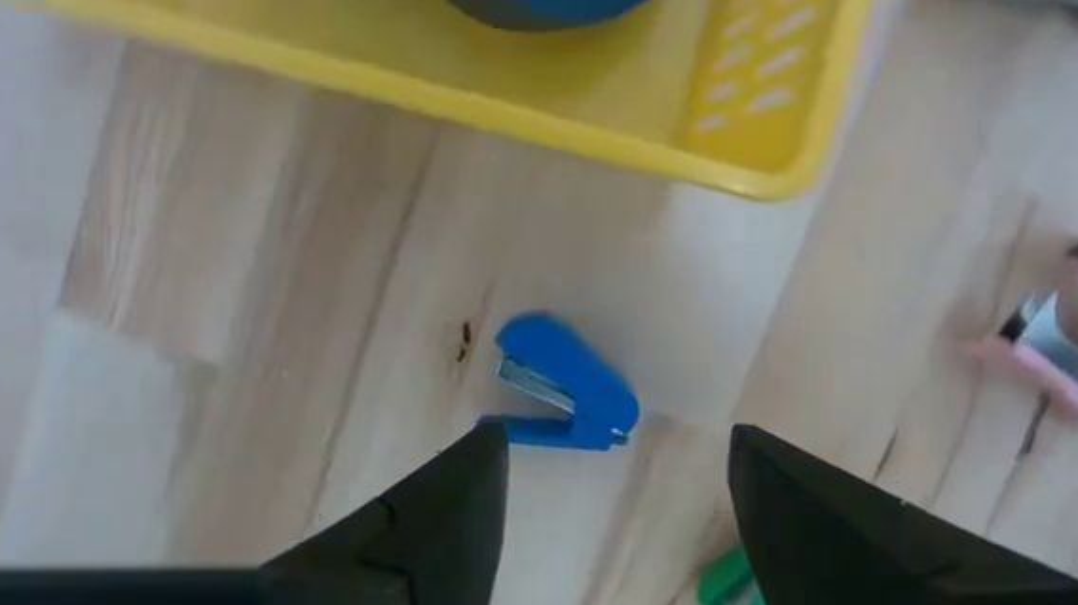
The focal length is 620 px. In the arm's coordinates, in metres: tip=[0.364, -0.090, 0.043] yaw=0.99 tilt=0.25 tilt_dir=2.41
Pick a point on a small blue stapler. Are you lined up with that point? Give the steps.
Small blue stapler: pixel (566, 384)
Where the gripper would land: (599, 402)
Gap right in the picture ≈ -0.008 m
Gap up in the picture ≈ 0.004 m
Picture right, in the arm's axes = (cos(yaw), sin(yaw)) = (cos(0.99), sin(0.99)) = (0.549, 0.836)
Picture up, in the arm's axes = (-sin(yaw), cos(yaw)) = (-0.836, 0.549)
Move = gap right * picture right + gap up * picture up = -0.008 * (0.549, 0.836) + 0.004 * (-0.836, 0.549) = (-0.008, -0.004) m
New position = tip + move = (0.364, -0.090) + (-0.008, -0.004) = (0.356, -0.094) m
Length of the move = sqrt((-0.008)^2 + (-0.004)^2) = 0.009 m
Lined up (within 0.02 m)? 0.009 < 0.02, so yes
